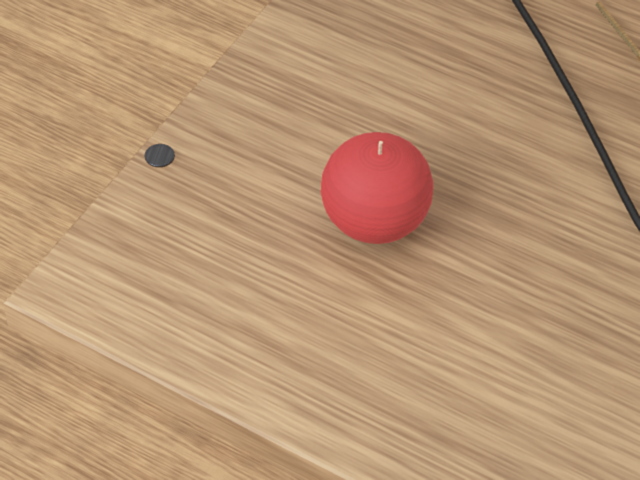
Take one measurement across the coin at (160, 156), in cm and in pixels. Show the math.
True span ≈ 2.0 cm
Edge pixels: (145, 156), (174, 156)
Span in the image = 174 − 145 = 29 px
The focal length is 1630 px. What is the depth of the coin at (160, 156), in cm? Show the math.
Depth = focal length × true span / span in the image = 1630 × 2.0 / 29 = 112.4 cm
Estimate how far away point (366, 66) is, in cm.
119.7
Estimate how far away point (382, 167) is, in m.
1.046
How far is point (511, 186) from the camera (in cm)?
112.8
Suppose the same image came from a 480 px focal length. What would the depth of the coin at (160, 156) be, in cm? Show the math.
Depth = focal length × true span / span in the image = 480 × 2.0 / 29 = 33.1 cm
